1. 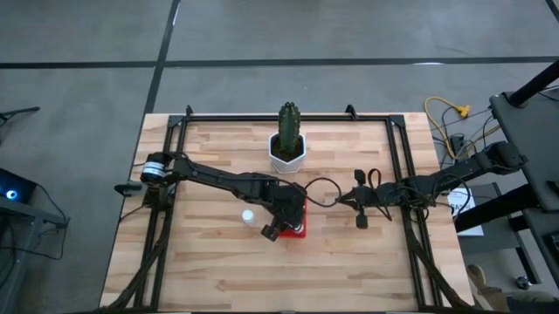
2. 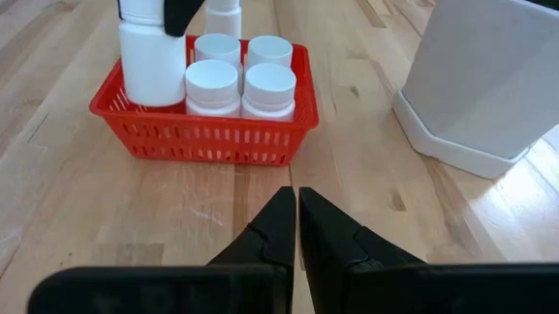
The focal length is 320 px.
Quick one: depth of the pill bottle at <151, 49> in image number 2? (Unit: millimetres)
~190 mm.

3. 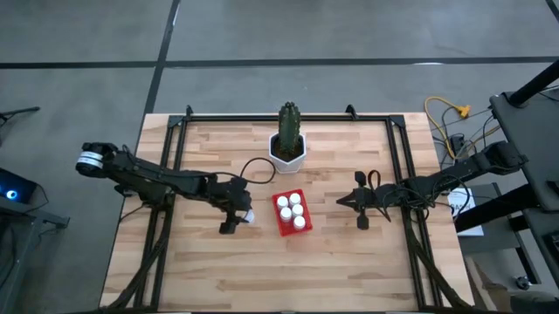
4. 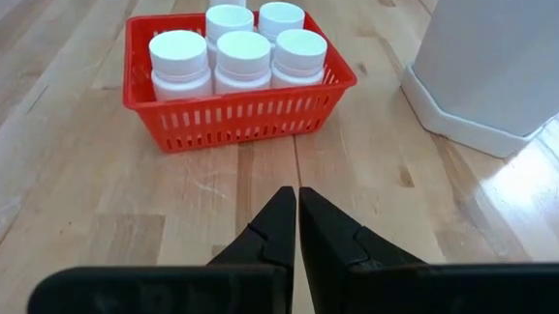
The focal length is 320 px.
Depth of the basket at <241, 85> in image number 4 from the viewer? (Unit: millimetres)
~211 mm.

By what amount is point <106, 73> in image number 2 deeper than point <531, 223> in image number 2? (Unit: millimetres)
~72 mm.

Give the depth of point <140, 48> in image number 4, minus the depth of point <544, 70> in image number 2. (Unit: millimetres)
47 mm.

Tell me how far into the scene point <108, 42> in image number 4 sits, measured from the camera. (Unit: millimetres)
~317 mm.

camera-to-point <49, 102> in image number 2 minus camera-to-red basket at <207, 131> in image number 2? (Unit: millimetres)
~66 mm.

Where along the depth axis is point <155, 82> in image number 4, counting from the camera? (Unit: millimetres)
~203 mm.

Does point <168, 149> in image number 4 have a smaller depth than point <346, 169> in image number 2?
Yes.

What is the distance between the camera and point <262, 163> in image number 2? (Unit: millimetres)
~256 mm.

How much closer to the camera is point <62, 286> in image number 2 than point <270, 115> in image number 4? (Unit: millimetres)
191 mm.

